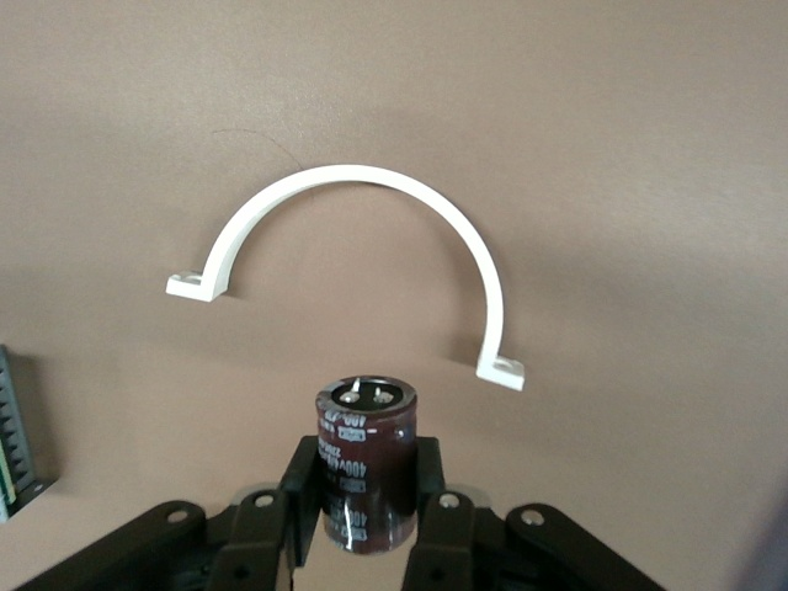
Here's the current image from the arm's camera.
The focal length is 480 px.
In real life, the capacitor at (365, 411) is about two inches long.
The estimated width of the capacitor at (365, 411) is one inch.
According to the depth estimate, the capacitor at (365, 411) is five inches from the camera.
